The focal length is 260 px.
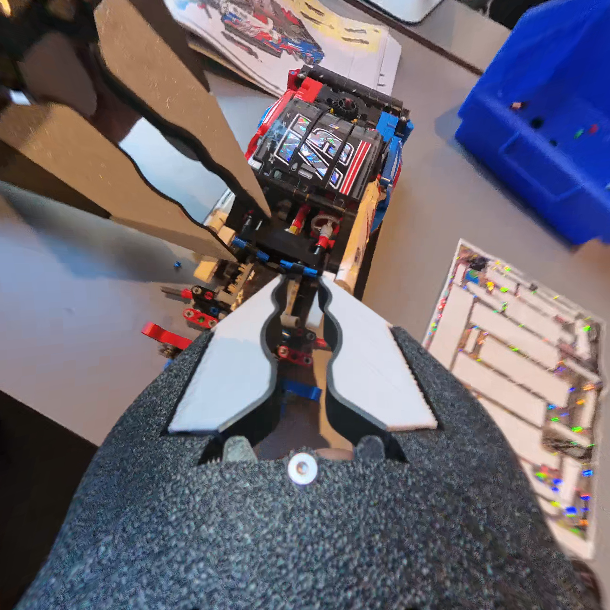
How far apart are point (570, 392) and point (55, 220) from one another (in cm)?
43.7

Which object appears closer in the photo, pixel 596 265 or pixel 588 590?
pixel 588 590

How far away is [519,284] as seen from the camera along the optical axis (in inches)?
9.80

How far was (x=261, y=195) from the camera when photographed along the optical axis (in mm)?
148

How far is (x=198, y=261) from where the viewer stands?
0.20m

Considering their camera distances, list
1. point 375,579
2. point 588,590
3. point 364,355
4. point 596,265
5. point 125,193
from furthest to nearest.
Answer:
point 596,265 > point 588,590 > point 125,193 > point 364,355 > point 375,579

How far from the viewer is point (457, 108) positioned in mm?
329

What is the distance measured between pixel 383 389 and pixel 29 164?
14.9 centimetres

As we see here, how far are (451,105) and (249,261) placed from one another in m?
0.36

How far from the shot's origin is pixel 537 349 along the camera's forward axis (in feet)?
0.74

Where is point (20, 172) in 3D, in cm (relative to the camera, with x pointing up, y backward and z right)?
(4.9, -9.5, -10.6)

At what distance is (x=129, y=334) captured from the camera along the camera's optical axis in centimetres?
17.7

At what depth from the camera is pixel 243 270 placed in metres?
0.17

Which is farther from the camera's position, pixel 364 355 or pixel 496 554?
pixel 364 355

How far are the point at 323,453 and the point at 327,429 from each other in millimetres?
15

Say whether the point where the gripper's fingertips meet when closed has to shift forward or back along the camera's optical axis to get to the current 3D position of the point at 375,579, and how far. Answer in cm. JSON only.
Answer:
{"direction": "back", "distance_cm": 11.4}

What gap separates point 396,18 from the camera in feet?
1.22

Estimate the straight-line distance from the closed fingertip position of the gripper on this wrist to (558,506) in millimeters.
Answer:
246

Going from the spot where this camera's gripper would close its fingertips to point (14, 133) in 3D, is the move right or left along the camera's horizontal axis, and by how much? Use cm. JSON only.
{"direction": "left", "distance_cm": 10.4}

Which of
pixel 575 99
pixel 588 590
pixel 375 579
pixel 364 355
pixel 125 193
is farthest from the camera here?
pixel 575 99

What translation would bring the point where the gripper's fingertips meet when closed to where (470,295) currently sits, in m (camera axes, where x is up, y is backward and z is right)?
(-0.005, -0.081, 0.152)

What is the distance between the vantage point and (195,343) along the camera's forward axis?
89 mm

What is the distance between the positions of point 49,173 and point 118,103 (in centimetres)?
6.5

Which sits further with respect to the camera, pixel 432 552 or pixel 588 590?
pixel 588 590

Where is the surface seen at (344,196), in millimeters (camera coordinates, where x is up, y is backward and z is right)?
(68, -160, 25)

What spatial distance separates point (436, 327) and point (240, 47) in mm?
340

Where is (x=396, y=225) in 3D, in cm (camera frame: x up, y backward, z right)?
(7.7, -24.9, 8.9)
